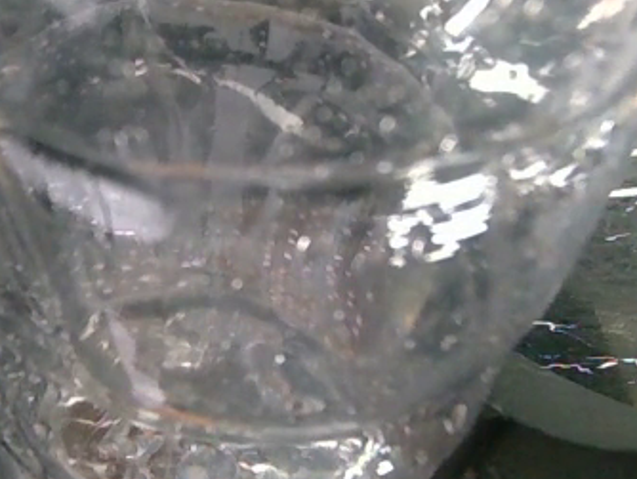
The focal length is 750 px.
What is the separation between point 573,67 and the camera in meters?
0.118

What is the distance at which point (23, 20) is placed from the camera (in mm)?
95

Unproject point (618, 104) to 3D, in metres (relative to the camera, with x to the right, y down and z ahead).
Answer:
(0.048, -0.022, 0.125)

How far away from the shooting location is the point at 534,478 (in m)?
0.072

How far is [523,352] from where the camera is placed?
0.184 metres

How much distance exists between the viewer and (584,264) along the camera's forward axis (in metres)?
0.160

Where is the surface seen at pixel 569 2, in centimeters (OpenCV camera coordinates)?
(3.6, -3.4, 10.9)

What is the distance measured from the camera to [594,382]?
0.651 feet

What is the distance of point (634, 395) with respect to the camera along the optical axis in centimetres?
20.5

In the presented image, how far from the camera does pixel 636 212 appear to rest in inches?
5.83

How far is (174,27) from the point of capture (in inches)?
3.78

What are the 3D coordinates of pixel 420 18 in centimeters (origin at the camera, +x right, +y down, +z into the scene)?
(1.4, -3.1, 10.6)
